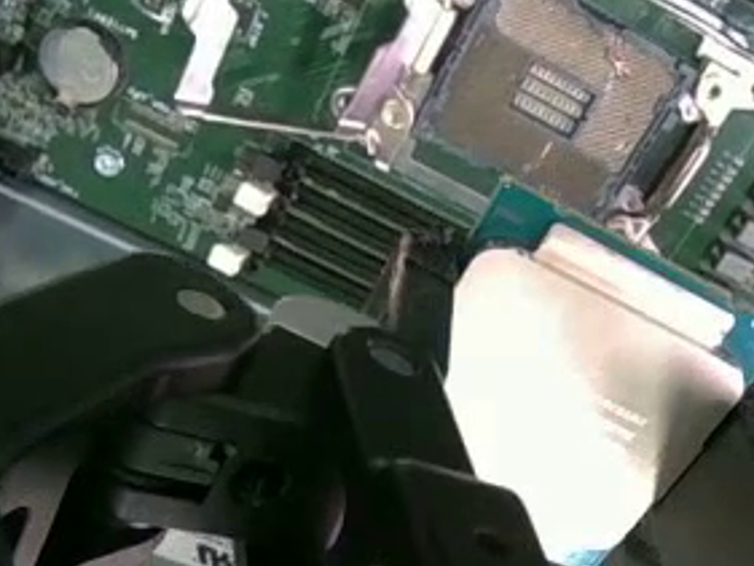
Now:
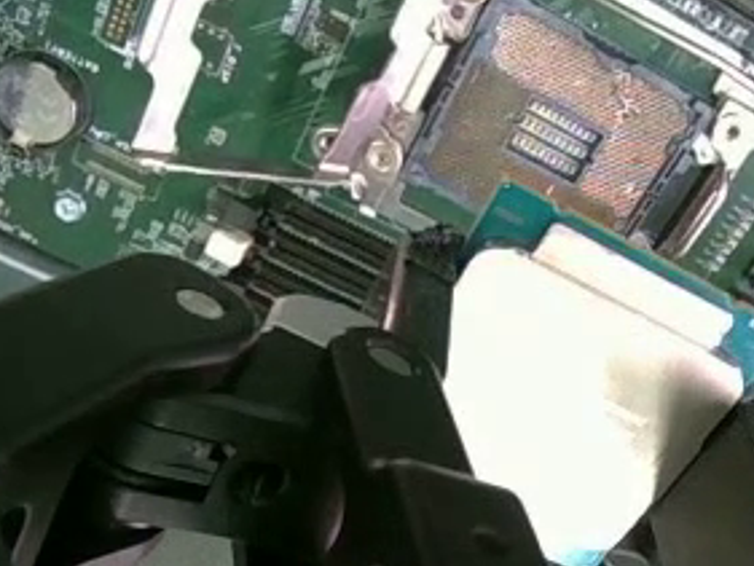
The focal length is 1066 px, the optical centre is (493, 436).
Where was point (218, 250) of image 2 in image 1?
[246, 200]
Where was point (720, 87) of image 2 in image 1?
[703, 50]
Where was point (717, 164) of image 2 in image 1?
[701, 122]
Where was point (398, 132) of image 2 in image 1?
[410, 92]
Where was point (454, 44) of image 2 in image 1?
[461, 11]
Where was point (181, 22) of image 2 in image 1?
out of view
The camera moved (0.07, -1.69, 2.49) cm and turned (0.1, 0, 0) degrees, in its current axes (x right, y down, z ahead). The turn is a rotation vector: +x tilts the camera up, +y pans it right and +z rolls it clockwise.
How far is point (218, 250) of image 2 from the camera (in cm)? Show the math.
Match in image 1: (246, 200)
Lens distortion: small
Corrected for the turn = (246, 200) rotated by (-0.1, 0, 0) degrees = (246, 202)
Disparity in y = 202 − 250 = -48 px
Pixels from centre = 202 − 436 = -234 px
Depth = (focal length × move down − pixels from centre × move ahead) / disparity = (1066 × (-1.69) − (-234) × 2.49) / (-48) = (-1801.54 − (-582.66)) / (-48) = -1218.88 / (-48) = 25.4 cm
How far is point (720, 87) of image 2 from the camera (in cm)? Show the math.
Match in image 1: (703, 50)
Lens distortion: small
Corrected for the turn = (703, 50) rotated by (-0.1, 0, 0) degrees = (703, 52)
Disparity in y = 52 − 87 = -35 px
Pixels from centre = 52 − 436 = -384 px
Depth = (focal length × move down − pixels from centre × move ahead) / disparity = (1066 × (-1.69) − (-384) × 2.49) / (-35) = (-1801.54 − (-956.16)) / (-35) = -845.38 / (-35) = 24.2 cm
